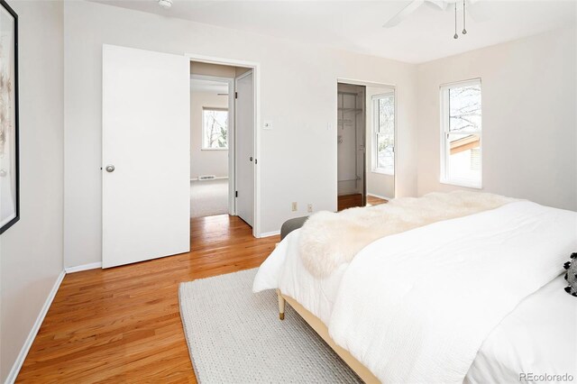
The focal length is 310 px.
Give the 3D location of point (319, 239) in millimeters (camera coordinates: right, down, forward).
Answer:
(157, 239, 1568)

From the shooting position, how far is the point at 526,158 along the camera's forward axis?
383 centimetres

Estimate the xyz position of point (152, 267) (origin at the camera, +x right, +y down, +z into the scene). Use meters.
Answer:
(-1.29, 0.71, 2.95)

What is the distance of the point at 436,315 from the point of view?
960mm

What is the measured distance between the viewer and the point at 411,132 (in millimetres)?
5098

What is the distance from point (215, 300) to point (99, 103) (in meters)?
2.08

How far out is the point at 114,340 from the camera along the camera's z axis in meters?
1.85

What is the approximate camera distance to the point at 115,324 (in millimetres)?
2021

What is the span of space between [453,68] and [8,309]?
17.6 feet

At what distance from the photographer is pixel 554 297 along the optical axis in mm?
1024

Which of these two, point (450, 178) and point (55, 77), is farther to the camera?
point (450, 178)

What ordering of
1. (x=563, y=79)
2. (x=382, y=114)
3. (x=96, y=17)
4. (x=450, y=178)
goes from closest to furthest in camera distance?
(x=96, y=17), (x=563, y=79), (x=450, y=178), (x=382, y=114)

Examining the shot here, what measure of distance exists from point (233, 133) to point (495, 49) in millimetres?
3739

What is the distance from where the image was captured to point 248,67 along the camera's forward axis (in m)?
3.63

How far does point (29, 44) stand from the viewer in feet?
5.98

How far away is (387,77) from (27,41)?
4.28 meters

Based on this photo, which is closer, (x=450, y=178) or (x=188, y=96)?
(x=188, y=96)

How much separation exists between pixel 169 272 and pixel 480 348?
2.57 meters

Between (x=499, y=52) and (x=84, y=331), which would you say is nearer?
(x=84, y=331)

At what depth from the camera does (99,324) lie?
6.59ft

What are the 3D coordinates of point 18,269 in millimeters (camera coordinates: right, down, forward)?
(-1399, 404, 1610)

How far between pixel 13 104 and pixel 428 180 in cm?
505

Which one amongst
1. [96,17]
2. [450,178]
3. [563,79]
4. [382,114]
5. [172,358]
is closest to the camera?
[172,358]
